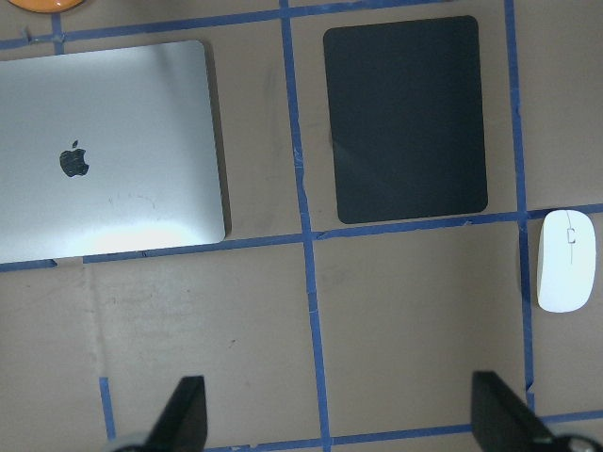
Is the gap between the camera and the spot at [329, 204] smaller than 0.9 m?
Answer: yes
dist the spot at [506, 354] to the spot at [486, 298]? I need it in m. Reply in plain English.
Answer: roughly 0.071 m
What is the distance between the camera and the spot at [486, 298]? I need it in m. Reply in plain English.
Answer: That's 0.491 m.
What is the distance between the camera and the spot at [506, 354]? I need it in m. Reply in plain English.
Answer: 0.498 m from the camera.
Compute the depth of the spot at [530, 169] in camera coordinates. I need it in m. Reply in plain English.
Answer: That's 0.477 m.
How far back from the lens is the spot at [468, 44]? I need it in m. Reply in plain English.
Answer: Roughly 0.462 m.
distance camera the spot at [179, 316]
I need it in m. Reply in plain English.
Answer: Depth: 0.491 m.
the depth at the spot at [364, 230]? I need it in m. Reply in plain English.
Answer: Roughly 0.482 m.
